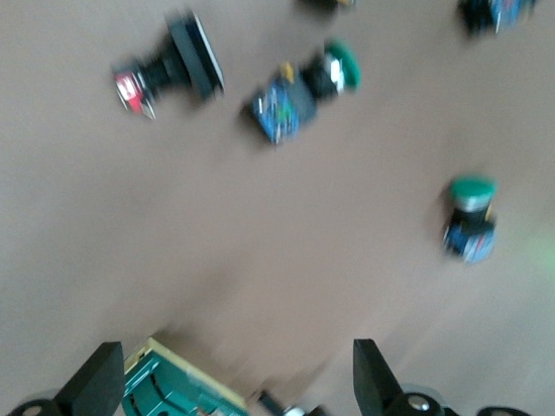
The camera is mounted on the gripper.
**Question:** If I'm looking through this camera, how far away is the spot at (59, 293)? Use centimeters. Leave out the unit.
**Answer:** 27.7

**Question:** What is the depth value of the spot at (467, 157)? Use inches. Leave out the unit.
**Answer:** 14.7

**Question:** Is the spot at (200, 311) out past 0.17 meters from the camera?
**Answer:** Yes

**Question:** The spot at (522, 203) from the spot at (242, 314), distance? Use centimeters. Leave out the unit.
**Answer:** 31.8

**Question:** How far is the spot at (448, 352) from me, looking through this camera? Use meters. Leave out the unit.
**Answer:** 0.460

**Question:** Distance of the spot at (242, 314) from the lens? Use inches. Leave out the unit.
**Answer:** 13.4

